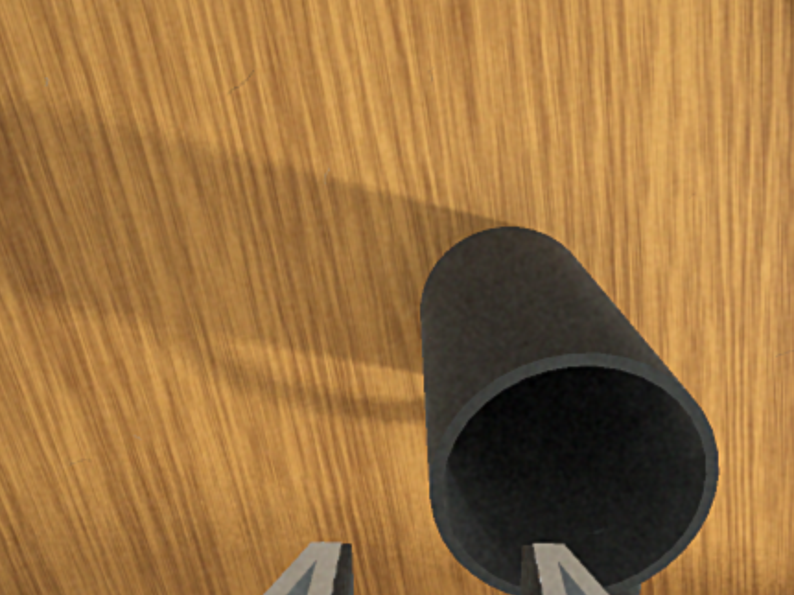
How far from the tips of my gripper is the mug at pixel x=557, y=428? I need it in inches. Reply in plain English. Distance from the fingertips to the mug at pixel x=557, y=428: 5.1 in.
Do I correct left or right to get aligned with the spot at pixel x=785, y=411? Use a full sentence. To bring the tool in line with the spot at pixel x=785, y=411, nudge it right.
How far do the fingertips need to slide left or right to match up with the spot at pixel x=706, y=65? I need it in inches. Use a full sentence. Laterally, the spot at pixel x=706, y=65 lies away from the gripper tips by 3.7 in to the right.
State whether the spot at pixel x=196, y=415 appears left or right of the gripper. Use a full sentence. Compared with the jaws, the spot at pixel x=196, y=415 is off to the left.
